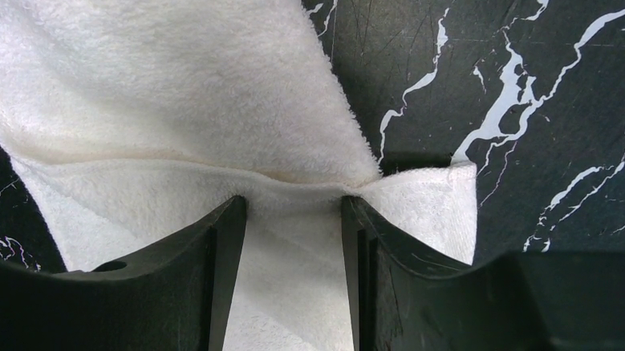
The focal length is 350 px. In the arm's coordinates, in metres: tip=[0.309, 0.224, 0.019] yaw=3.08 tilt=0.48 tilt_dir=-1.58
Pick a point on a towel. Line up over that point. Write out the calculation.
Towel: pixel (159, 88)
Where the gripper would land: (292, 198)
Gap right in the image: about -0.049 m
Gap up in the image: about 0.049 m
Image right, in the arm's axes = (cos(yaw), sin(yaw)) = (cos(3.08), sin(3.08)) = (-0.998, 0.062)
Image up, in the arm's axes = (-sin(yaw), cos(yaw)) = (-0.062, -0.998)
Move = gap right * image right + gap up * image up = -0.049 * (-0.998, 0.062) + 0.049 * (-0.062, -0.998) = (0.046, -0.052) m
New position = tip + move = (0.309, 0.224) + (0.046, -0.052) = (0.355, 0.172) m
Distance to move = sqrt(0.046^2 + (-0.052)^2) = 0.069 m
Already lined up (within 0.02 m)? 0.069 >= 0.02, so no
